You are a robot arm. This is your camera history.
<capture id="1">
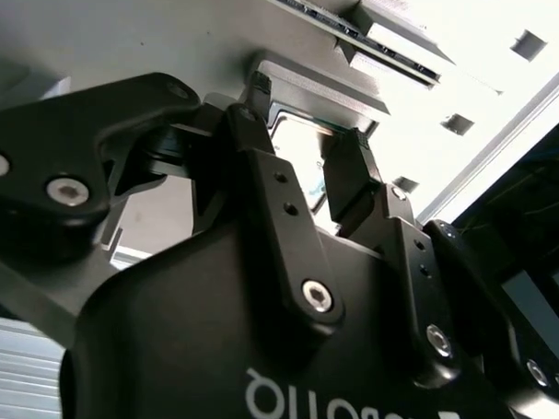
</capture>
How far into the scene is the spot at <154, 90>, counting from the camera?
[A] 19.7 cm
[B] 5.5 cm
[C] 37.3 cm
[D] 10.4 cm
D
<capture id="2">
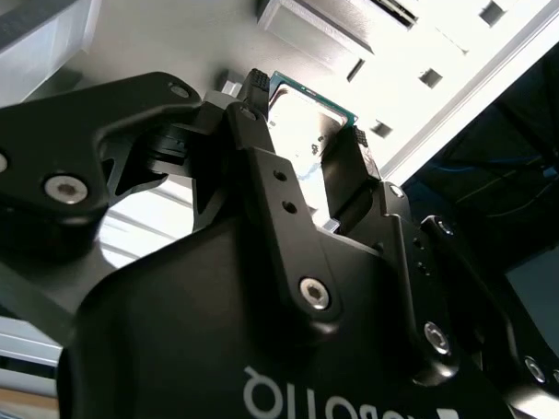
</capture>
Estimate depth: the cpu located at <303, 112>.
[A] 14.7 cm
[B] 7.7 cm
A
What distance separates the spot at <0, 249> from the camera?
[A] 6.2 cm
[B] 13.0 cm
A
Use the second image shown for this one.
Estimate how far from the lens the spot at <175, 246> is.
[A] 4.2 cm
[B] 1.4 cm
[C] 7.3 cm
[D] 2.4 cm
C
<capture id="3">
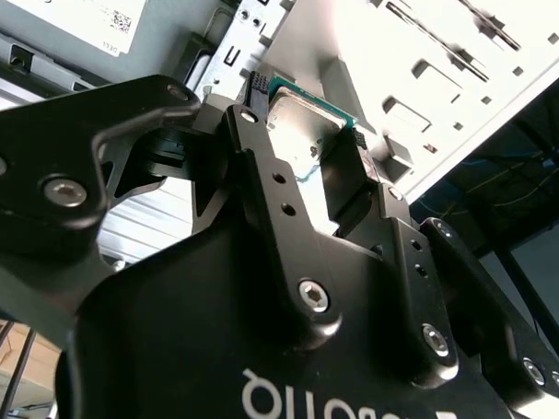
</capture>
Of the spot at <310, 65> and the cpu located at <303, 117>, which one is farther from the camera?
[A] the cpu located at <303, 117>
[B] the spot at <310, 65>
B
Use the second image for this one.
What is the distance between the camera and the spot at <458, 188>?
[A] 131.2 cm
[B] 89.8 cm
A
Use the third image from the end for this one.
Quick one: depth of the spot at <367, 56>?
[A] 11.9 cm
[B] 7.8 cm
A
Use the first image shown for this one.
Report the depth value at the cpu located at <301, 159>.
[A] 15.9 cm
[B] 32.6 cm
A
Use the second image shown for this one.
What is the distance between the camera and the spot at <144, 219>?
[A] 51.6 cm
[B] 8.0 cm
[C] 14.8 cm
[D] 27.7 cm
D
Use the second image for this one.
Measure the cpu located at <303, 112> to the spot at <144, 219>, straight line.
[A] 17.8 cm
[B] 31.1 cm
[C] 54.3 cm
A
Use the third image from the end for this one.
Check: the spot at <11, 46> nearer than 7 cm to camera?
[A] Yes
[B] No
B
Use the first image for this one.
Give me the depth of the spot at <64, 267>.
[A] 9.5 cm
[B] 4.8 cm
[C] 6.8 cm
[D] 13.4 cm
C
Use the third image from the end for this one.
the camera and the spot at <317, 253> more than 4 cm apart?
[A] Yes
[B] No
A
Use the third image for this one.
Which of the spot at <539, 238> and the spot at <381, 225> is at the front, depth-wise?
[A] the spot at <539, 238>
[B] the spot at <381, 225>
B
